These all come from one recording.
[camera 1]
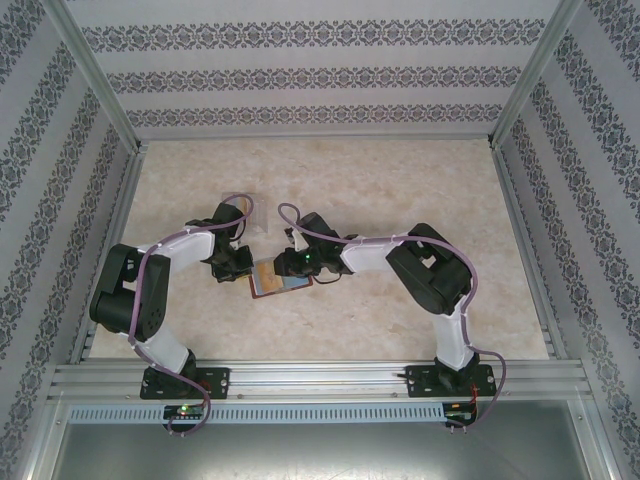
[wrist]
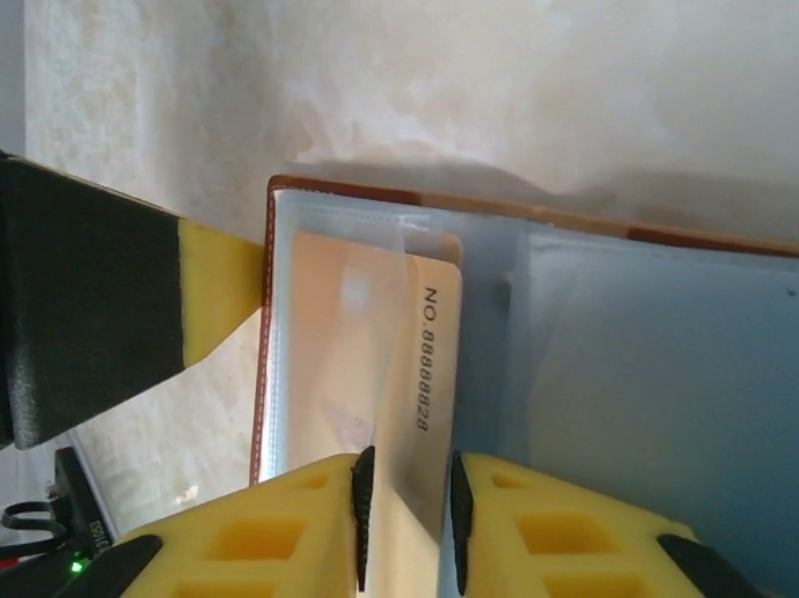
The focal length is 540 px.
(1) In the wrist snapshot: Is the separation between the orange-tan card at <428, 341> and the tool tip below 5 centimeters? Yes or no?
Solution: yes
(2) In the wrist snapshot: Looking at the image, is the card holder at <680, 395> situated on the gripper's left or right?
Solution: right
